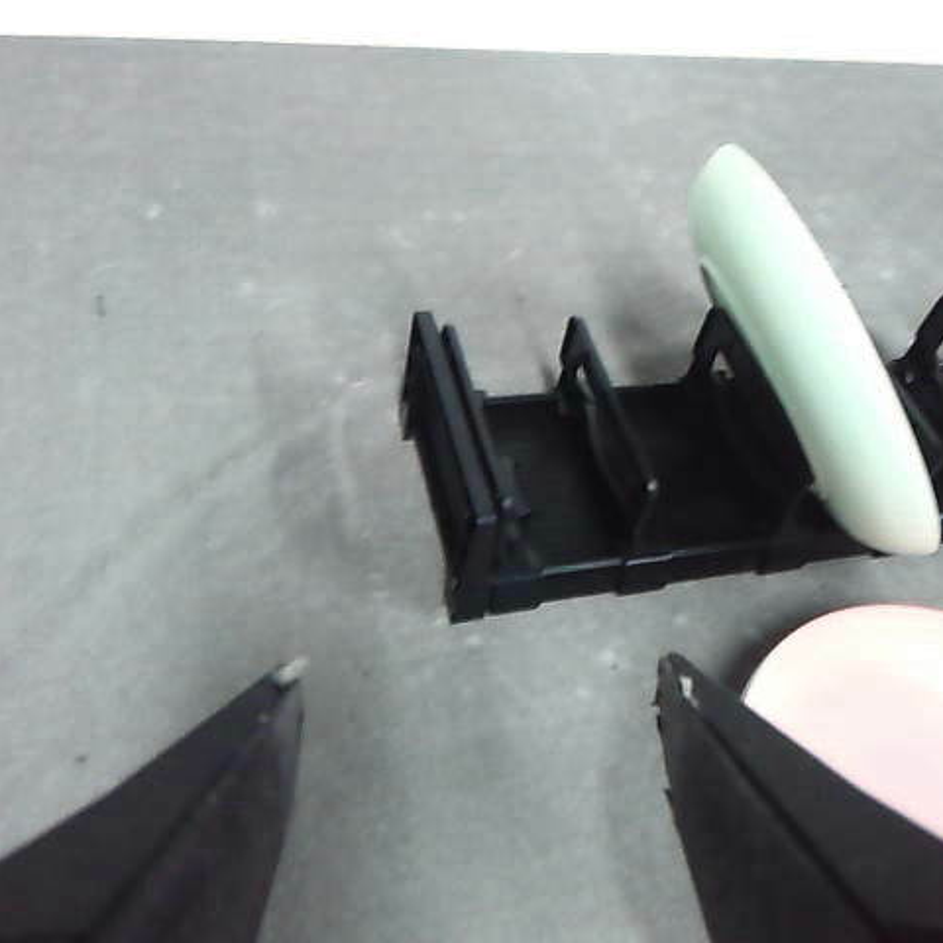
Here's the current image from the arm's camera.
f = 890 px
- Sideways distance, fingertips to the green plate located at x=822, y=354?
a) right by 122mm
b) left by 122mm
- a) right by 122mm
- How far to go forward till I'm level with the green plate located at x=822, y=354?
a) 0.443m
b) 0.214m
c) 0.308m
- b) 0.214m
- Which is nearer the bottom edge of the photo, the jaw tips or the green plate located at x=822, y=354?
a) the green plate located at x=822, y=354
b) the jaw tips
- b) the jaw tips
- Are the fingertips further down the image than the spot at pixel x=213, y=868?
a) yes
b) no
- b) no
